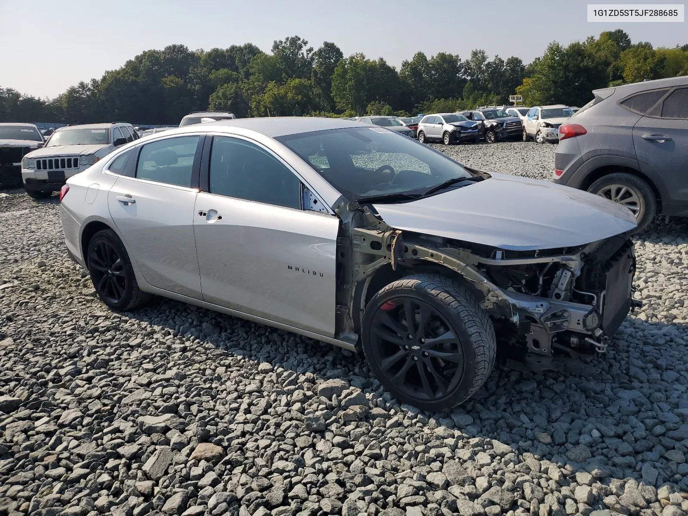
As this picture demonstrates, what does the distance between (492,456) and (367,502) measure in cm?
75

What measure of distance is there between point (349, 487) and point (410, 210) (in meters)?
1.60

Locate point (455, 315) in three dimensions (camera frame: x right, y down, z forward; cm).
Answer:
(61, 32, 302)

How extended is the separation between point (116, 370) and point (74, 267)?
334 cm

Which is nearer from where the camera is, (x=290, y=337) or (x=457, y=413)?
(x=457, y=413)

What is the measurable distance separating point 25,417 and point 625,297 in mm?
4032

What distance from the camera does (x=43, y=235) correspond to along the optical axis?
9258 millimetres

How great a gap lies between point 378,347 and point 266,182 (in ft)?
4.62

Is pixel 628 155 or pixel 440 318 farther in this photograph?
pixel 628 155

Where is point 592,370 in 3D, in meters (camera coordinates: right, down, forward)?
(1.66, 0.75, 3.64)

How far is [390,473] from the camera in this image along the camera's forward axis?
111 inches

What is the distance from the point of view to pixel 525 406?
3314 millimetres

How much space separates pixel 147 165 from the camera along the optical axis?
15.5ft

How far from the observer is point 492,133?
26484mm

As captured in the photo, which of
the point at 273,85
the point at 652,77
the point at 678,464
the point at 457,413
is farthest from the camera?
the point at 273,85

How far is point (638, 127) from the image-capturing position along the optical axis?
6281 millimetres

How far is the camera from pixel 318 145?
3.98 m

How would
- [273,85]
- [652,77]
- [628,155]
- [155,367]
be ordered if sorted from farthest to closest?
[273,85] → [652,77] → [628,155] → [155,367]

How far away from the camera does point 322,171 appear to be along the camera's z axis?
367 cm

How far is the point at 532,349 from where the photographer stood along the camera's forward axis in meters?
3.09

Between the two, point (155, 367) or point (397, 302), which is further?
point (155, 367)

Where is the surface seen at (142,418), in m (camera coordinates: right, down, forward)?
(-1.26, 1.00, 3.42)

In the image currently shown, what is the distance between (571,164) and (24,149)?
15.0 meters
